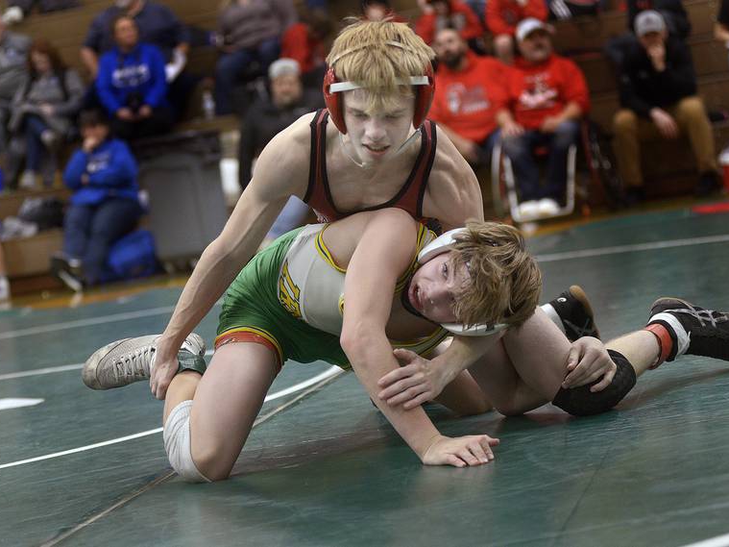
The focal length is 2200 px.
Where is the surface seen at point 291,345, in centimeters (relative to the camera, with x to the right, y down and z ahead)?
(-20, 20, 607)

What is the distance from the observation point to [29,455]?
639 centimetres

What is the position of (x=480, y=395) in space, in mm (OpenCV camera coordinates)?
(325, 341, 6156)

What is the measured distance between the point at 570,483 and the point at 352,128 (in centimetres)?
109

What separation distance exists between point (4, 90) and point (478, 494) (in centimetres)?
1645

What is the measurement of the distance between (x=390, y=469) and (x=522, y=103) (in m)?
11.3

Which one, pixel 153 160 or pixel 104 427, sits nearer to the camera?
pixel 104 427

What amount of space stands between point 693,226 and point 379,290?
7.75 metres

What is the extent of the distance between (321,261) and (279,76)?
35.5 ft

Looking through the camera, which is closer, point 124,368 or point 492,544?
point 492,544

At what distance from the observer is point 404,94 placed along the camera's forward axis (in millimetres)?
4967

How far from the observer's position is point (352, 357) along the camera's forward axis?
16.5 ft

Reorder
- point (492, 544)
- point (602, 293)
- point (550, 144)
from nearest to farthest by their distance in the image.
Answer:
point (492, 544) → point (602, 293) → point (550, 144)

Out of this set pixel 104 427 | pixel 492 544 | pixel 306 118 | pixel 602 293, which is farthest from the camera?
pixel 602 293

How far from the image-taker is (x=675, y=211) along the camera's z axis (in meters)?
14.5

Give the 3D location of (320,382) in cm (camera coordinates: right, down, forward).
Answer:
(-15, 37, 760)

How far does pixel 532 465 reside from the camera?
187 inches

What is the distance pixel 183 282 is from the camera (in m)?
15.8

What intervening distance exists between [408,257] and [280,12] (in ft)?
44.7

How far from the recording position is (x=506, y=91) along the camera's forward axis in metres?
16.3

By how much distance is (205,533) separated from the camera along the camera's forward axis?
4.48 m

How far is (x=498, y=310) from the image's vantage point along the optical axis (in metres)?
5.05

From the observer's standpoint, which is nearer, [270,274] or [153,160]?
[270,274]
